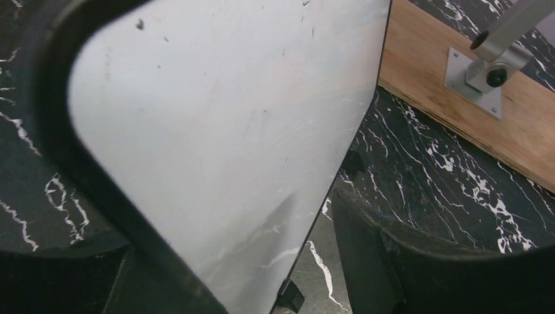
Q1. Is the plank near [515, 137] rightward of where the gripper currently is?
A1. yes

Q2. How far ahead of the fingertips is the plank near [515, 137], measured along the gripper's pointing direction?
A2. 7.9 inches

